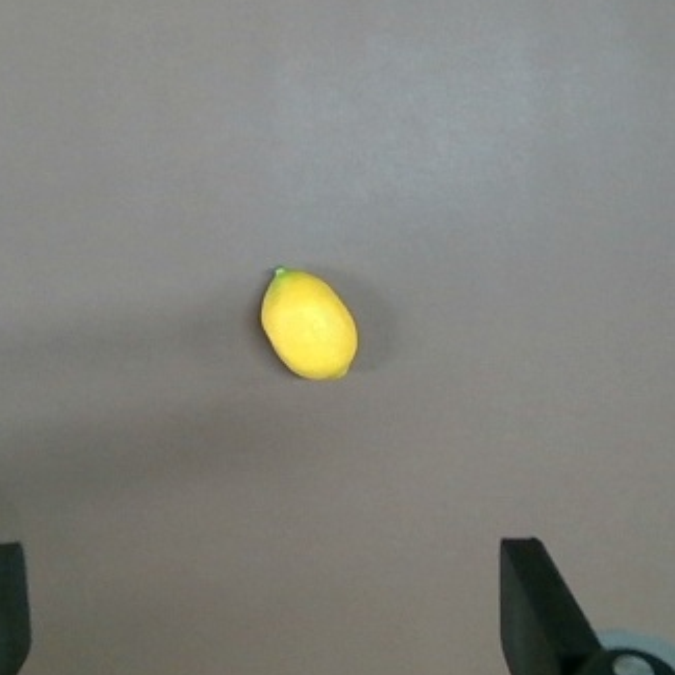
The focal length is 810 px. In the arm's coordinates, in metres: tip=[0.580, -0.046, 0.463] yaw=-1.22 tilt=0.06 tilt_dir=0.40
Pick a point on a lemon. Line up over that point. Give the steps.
Lemon: at (306, 318)
Spot straight below the gripper: (300, 312)
Gap right in the picture ≈ 0.004 m
Gap up in the picture ≈ -0.005 m
Picture right, in the arm's axes = (cos(yaw), sin(yaw)) = (cos(-1.22), sin(-1.22)) = (0.344, -0.939)
Picture up, in the arm's axes = (-sin(yaw), cos(yaw)) = (0.939, 0.344)
Move = gap right · picture right + gap up · picture up = 0.004 · (0.344, -0.939) + (-0.005) · (0.939, 0.344) = (-0.003, -0.005) m
Target = tip + move = (0.580, -0.046) + (-0.003, -0.005) = (0.577, -0.051) m
Length of the move = √((-0.003)² + (-0.005)²) = 0.006 m
Lined up to begin with (within 0.02 m)? 0.006 < 0.02, so yes
